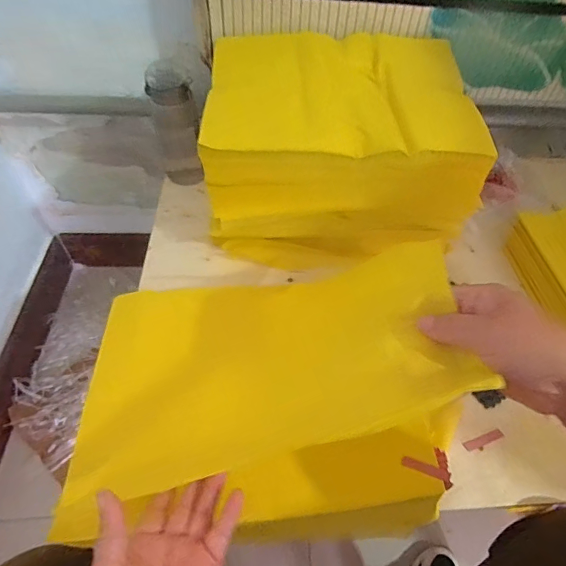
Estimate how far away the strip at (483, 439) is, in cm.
47.7
